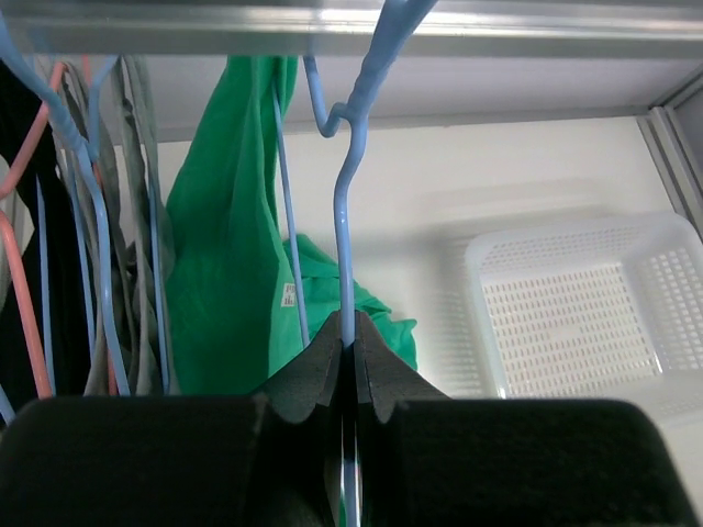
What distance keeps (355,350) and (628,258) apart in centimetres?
69.6

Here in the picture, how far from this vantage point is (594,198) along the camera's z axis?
71.0 cm

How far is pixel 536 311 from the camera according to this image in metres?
0.621

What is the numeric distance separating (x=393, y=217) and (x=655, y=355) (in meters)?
0.435

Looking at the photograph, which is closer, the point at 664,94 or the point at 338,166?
the point at 338,166

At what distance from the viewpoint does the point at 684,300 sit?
1.956 feet

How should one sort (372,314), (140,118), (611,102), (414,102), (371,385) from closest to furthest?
1. (371,385)
2. (140,118)
3. (372,314)
4. (414,102)
5. (611,102)

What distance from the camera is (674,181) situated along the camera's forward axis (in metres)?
0.727

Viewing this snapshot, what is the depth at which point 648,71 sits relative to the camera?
0.711 m

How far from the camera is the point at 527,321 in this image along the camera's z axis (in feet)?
2.017

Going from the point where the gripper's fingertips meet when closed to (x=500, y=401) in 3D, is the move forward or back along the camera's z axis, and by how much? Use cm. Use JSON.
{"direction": "back", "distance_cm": 11.6}

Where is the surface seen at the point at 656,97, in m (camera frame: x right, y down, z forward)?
(0.553, -0.317, 0.779)

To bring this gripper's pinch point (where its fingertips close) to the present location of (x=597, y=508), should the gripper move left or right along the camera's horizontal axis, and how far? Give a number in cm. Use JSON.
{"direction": "right", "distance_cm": 1.8}

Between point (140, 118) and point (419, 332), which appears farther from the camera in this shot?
point (419, 332)

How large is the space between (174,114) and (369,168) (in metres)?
0.291

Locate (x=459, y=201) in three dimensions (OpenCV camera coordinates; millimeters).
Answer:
(164, -107, 668)

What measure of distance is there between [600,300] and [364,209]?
1.250 ft

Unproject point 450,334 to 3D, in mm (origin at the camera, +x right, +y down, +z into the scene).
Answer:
(134, 89, 597)

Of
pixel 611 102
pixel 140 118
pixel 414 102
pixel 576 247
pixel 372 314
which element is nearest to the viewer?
pixel 140 118

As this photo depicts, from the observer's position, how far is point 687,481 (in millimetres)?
572

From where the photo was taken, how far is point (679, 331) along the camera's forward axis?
23.76 inches

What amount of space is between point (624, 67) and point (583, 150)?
0.450 ft

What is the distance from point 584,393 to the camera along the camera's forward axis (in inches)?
23.39

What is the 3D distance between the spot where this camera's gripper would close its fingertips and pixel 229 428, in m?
0.117

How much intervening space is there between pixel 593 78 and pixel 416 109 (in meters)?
0.298

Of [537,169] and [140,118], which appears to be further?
[537,169]

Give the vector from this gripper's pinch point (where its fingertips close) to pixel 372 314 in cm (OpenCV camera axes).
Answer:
(2.6, 4.0, 40.8)
